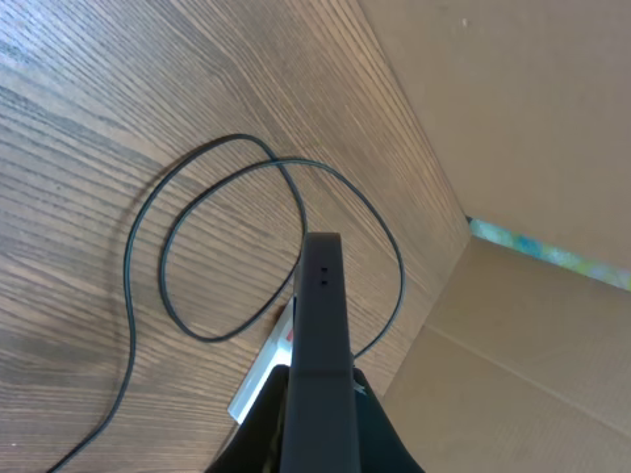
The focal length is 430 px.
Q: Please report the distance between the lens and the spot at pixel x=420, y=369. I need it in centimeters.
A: 82.5 cm from the camera.
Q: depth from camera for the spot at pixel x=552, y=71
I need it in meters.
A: Somewhere near 0.401 m.
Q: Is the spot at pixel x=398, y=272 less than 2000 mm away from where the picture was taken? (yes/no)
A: Yes.
